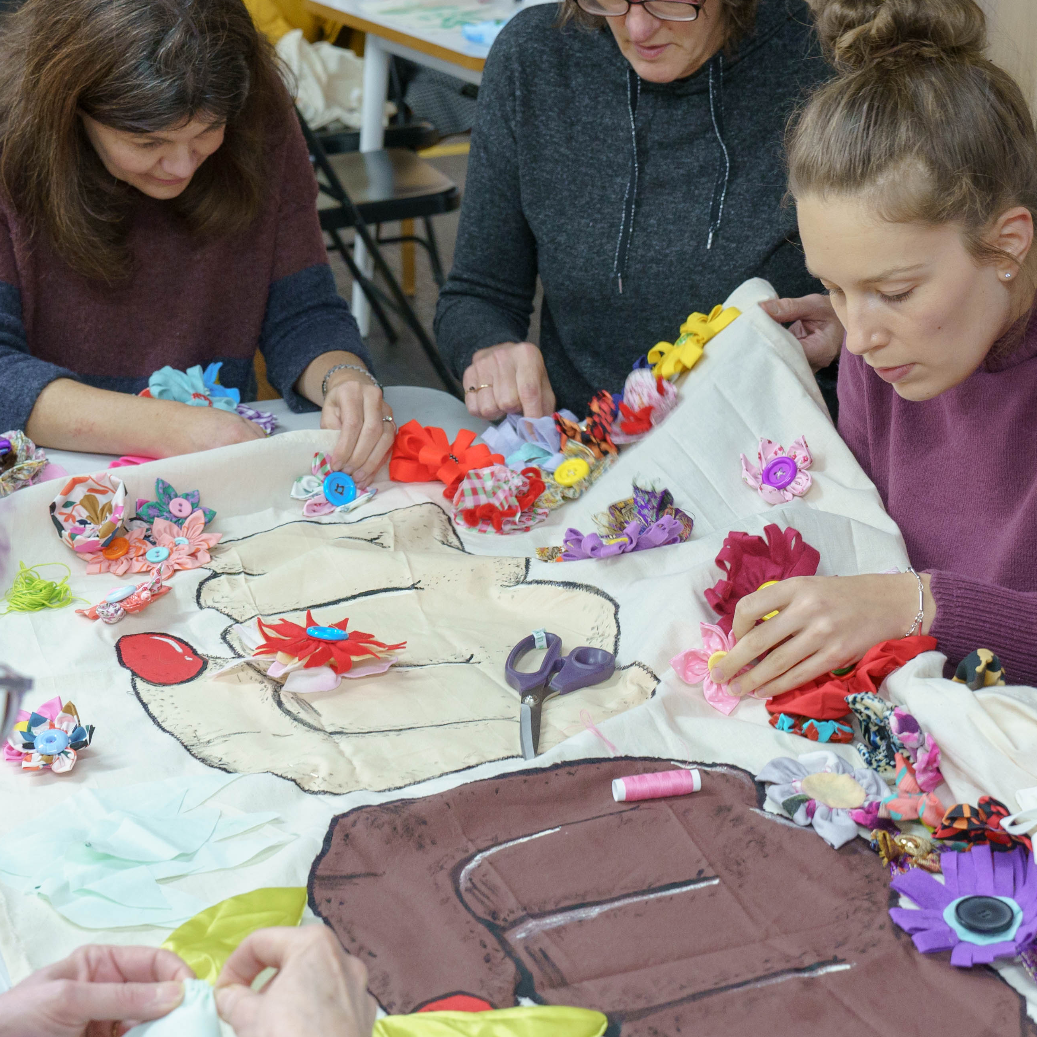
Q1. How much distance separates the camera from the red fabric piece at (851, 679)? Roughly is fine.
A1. I'd say 1.83 m.

